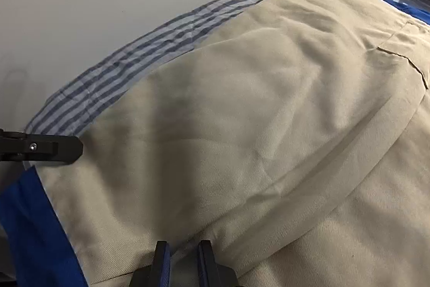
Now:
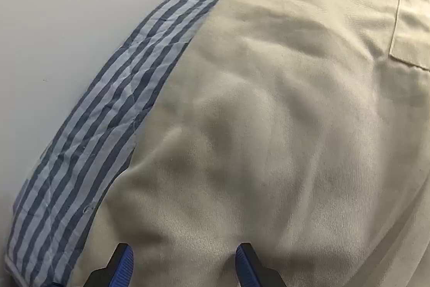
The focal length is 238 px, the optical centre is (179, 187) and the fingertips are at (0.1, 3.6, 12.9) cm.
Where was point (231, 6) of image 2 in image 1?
out of view
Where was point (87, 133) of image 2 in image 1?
[145, 53]
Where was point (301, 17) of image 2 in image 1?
[322, 14]
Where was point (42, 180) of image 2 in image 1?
[91, 76]
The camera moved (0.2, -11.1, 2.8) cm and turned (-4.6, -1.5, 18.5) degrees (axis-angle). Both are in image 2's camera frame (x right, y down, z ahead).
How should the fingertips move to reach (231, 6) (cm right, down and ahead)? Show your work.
Same point in image 1: out of view, so can't triangulate
Estimated depth ≈ 14.6 cm
Right of the camera ≈ 4.2 cm
Down from the camera ≈ -14.4 cm
From the fingertips = (right, down, depth) − fingertips = (4.2, -14.4, 14.6) − (0.1, 3.6, 12.9) = (4.1, -18.0, 1.7) cm
Would the fingertips close on that exact spot? no
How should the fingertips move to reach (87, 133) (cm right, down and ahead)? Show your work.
Same point in image 1: (145, 53)
Lens distortion: too large to triangulate
Estimated depth ≈ 21.5 cm
Right of the camera ≈ -8.9 cm
Down from the camera ≈ -5.2 cm
From the fingertips = (right, down, depth) − fingertips = (-8.9, -5.2, 21.5) − (0.1, 3.6, 12.9) = (-9.0, -8.8, 8.6) cm
Would the fingertips close on that exact spot? no
